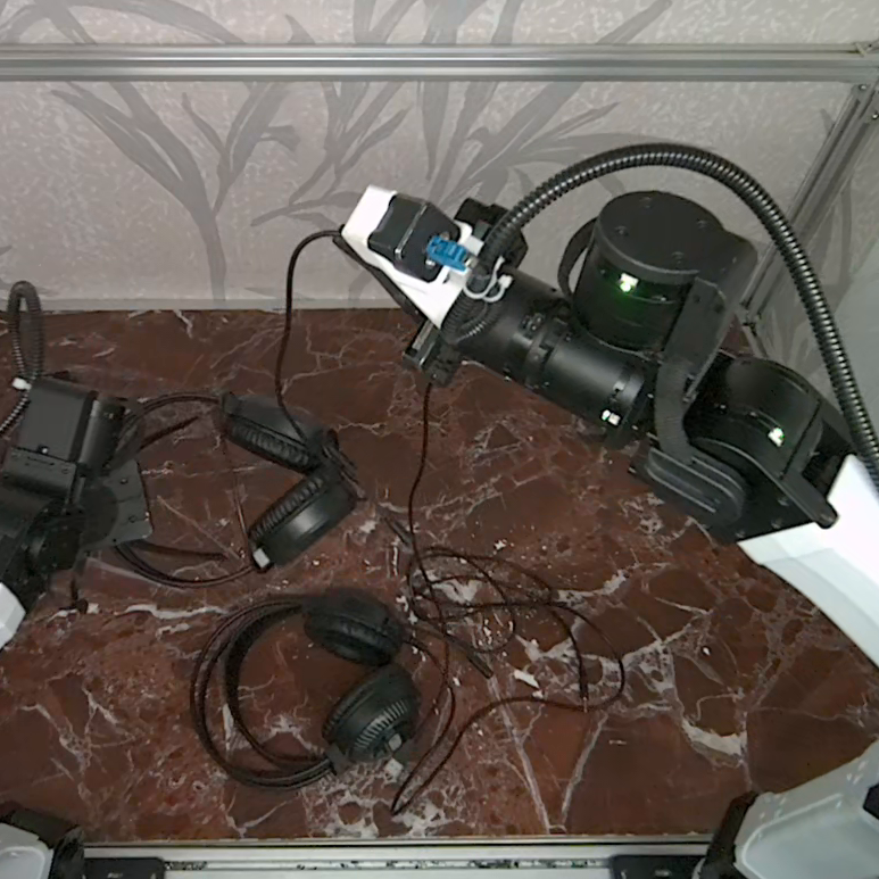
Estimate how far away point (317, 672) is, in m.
0.893
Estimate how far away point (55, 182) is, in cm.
111.2
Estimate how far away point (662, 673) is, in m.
0.893
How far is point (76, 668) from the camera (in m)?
0.896
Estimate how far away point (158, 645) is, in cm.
91.1
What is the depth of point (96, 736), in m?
0.851
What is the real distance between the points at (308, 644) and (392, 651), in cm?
10.9
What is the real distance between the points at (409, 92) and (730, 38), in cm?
37.4
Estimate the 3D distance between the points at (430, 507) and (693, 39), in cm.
63.0
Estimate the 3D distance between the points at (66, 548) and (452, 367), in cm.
26.7
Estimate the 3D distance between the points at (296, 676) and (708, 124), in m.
0.845
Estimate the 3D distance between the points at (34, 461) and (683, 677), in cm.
71.1
